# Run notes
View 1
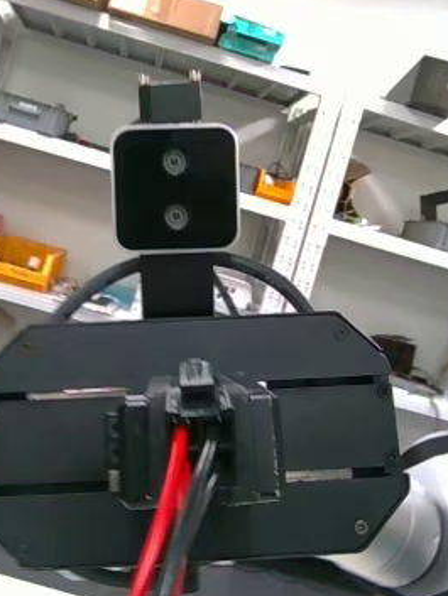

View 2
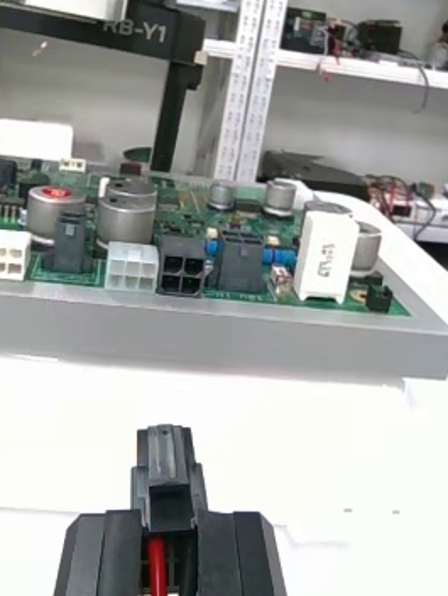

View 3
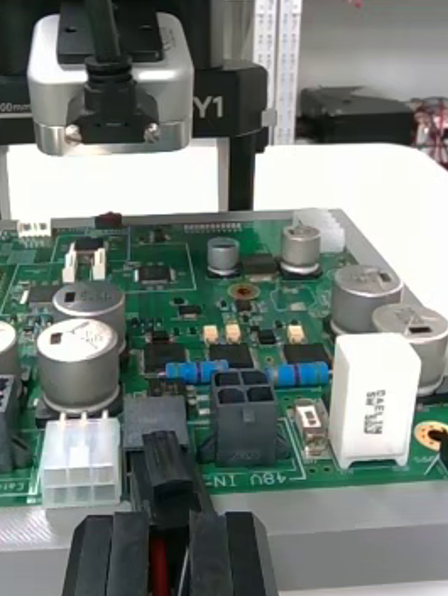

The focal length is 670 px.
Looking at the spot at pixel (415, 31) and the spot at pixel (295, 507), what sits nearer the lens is the spot at pixel (295, 507).
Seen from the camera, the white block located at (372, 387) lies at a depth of 13 cm.
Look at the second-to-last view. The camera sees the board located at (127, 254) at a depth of 20 cm.
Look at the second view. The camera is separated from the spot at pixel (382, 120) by 283 cm.
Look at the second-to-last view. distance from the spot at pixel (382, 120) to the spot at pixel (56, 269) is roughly 284 cm
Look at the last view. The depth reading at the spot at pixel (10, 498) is 13 cm.
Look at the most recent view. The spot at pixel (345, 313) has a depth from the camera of 18 cm.
